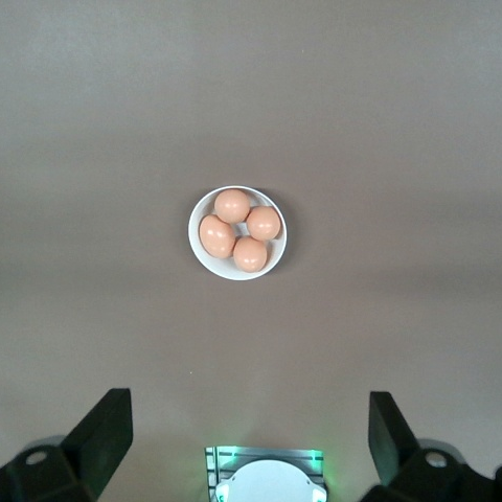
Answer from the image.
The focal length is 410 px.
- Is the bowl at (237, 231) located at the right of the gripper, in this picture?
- no
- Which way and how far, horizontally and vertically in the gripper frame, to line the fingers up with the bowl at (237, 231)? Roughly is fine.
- 4 cm left, then 4 cm up
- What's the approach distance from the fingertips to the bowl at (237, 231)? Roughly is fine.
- 36 cm
